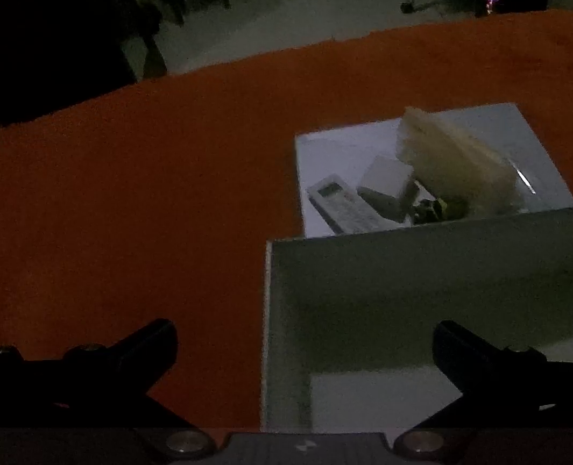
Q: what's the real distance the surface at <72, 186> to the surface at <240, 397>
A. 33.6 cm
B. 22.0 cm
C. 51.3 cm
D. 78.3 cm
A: C
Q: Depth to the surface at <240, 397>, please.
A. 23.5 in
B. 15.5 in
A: B
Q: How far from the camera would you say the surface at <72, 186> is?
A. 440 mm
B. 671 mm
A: B
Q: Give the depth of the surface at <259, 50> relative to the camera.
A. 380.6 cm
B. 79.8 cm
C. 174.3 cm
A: C
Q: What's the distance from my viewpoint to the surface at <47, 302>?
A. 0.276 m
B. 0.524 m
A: B
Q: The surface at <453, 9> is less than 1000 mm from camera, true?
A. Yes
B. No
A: B
